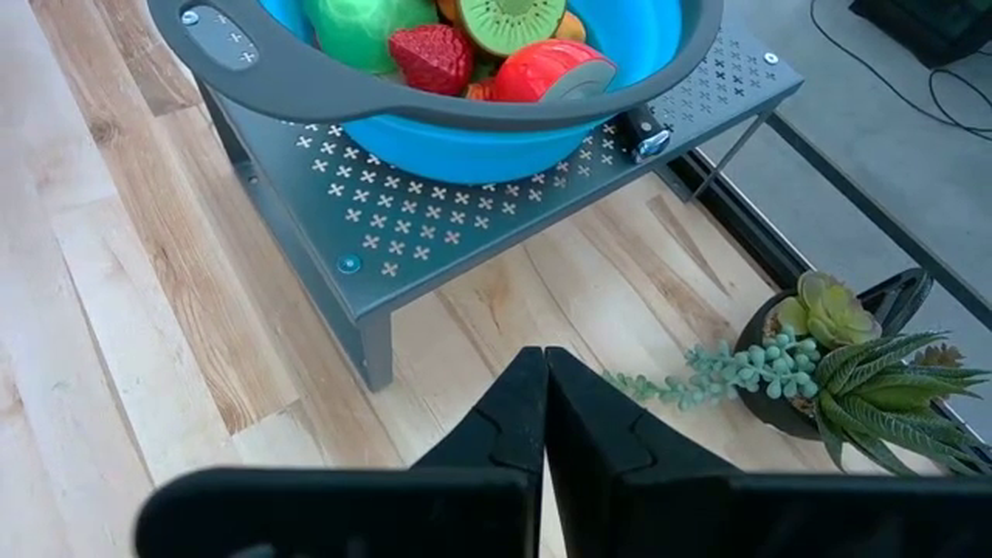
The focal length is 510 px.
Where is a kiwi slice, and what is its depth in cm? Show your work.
Pixel: (507, 24)
Edge pixels: (465, 28), (557, 28)
Size in pixels = 557 - 465 = 92 px
Actual size ≈ 4.2 cm
Distance = focal length * actual size / size in pixels = 510 * 4.2 / 92 = 23.3 cm
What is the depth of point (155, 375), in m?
0.309
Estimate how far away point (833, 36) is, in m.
2.191
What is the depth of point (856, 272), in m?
1.583
